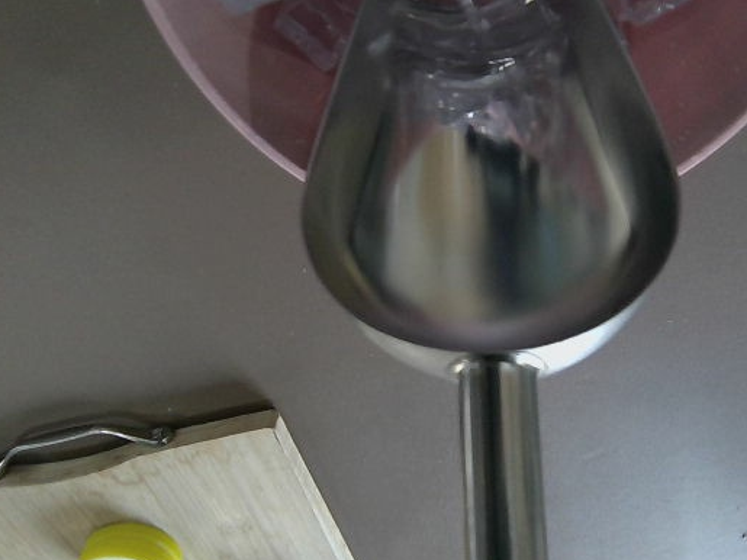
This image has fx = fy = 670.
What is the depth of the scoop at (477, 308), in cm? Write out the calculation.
True size ≈ 6.3 cm
Opposite edges: (314, 262), (601, 344)
Apparent size = sqrt((601 - 314)^2 + (344 - 262)^2) = 298 px
Distance from the camera = focal length * true size / apparent size = 670 * 6.3 / 298 = 14.2 cm
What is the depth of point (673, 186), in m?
0.148
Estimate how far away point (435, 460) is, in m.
0.412
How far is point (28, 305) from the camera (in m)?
0.331
